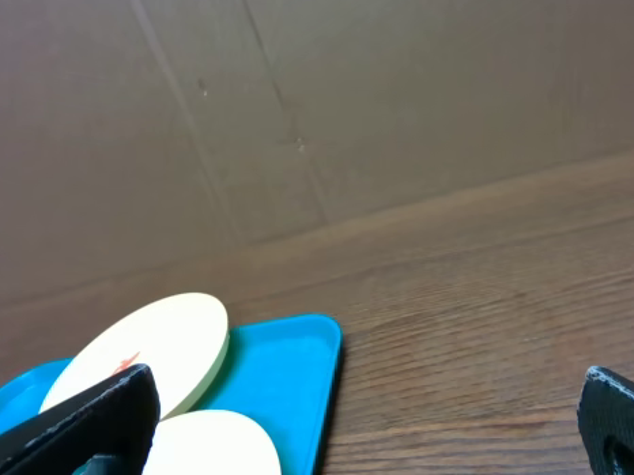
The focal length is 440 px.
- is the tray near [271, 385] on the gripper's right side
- no
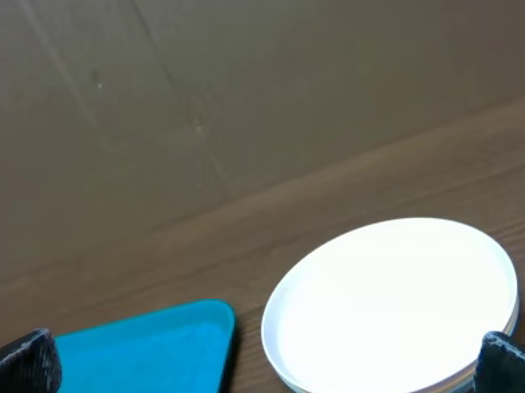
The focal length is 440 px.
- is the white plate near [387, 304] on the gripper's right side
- yes
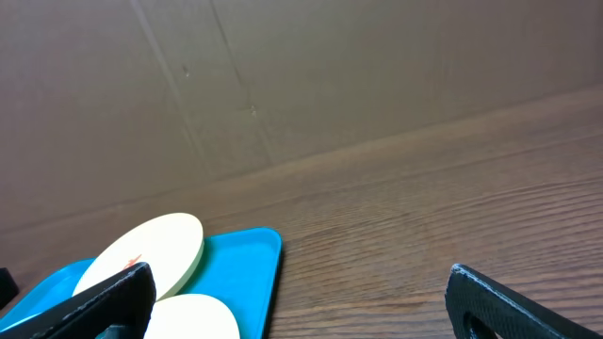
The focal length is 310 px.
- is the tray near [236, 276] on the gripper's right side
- no
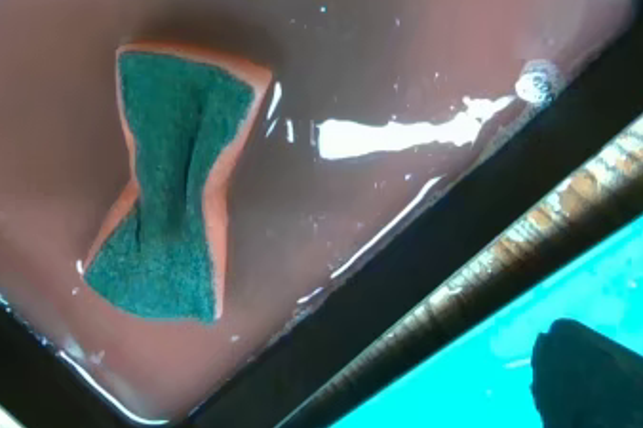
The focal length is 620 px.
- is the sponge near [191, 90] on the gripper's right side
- no
